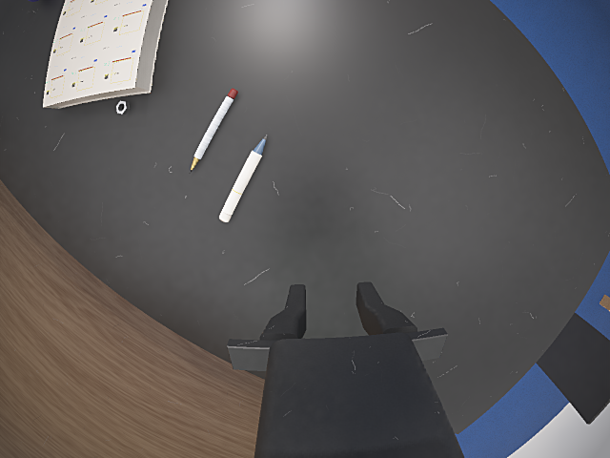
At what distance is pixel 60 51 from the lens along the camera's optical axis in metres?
0.161

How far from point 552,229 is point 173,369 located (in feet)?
2.220

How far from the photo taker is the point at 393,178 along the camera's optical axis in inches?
9.25

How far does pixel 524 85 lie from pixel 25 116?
25.21 inches

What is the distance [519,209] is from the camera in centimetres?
24.2

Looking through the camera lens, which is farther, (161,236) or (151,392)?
(151,392)

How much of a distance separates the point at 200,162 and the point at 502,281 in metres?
0.367

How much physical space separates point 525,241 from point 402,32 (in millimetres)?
275

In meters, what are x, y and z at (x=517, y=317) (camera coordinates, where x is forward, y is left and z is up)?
(0.284, -0.302, -0.125)

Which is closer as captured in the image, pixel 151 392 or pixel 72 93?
pixel 72 93

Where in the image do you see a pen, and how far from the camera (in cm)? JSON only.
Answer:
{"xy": [242, 181], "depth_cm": 22.6}

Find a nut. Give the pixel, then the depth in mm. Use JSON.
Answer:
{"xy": [120, 106], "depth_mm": 209}

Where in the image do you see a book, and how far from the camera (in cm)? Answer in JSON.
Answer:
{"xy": [103, 51], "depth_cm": 16.8}

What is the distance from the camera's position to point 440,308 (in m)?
0.275

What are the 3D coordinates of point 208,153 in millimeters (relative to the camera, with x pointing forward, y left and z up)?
(228, 88, 69)

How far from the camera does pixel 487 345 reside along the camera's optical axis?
29.6 cm

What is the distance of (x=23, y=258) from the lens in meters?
0.355

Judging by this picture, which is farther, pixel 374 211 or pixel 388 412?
pixel 374 211

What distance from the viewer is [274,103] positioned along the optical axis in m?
0.217

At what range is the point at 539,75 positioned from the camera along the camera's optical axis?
195 mm
